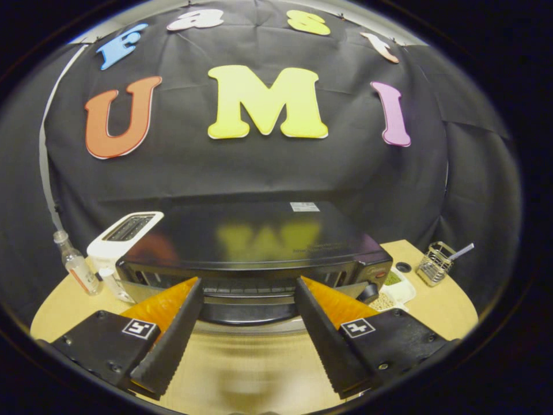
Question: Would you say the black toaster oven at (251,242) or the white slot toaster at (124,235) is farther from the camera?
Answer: It's the white slot toaster.

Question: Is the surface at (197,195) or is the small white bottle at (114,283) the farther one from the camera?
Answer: Probably the surface at (197,195).

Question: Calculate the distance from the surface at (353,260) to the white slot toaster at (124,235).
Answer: Best guess: 15.0 inches.

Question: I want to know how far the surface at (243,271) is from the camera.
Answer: It's roughly 6.5 inches from the lens.

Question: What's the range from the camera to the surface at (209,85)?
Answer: About 16.0 inches from the camera.

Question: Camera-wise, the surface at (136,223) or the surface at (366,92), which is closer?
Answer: It's the surface at (136,223).

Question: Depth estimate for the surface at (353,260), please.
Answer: Roughly 7.1 inches.

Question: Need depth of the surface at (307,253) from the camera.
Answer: About 7.7 inches from the camera.

